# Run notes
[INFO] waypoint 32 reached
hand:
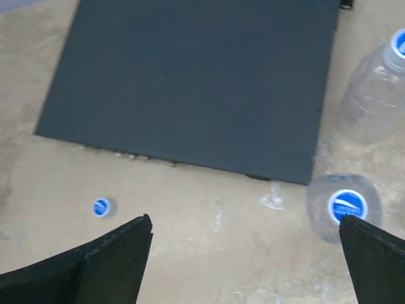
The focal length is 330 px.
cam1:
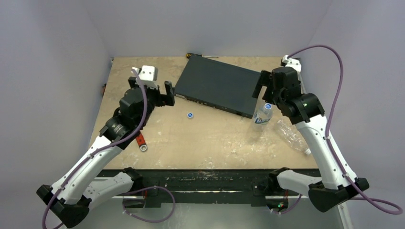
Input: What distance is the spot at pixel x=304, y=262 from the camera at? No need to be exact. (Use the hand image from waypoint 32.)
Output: roughly 426 mm
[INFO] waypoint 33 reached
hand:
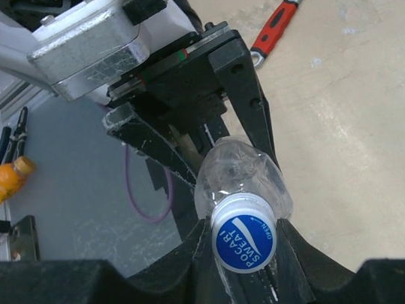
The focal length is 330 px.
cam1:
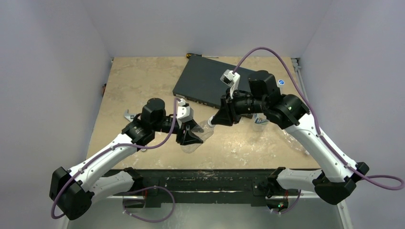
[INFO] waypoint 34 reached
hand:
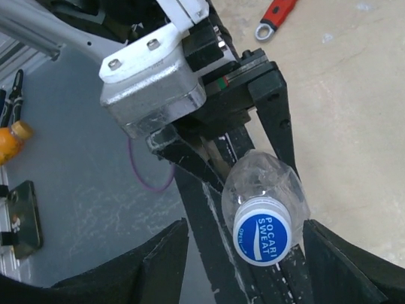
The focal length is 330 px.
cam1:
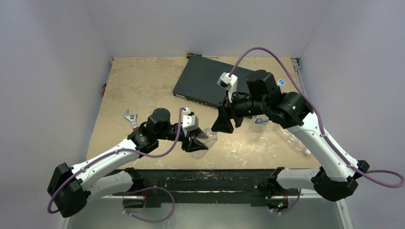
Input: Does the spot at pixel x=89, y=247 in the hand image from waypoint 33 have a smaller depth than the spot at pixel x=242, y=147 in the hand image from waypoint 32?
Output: nope
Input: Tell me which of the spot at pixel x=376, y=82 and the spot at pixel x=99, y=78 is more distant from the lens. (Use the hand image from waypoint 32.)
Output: the spot at pixel x=99, y=78
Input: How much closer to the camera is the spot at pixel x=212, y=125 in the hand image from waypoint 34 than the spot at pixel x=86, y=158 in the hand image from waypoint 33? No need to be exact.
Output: 469 mm
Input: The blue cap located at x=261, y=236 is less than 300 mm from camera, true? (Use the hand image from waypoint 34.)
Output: yep
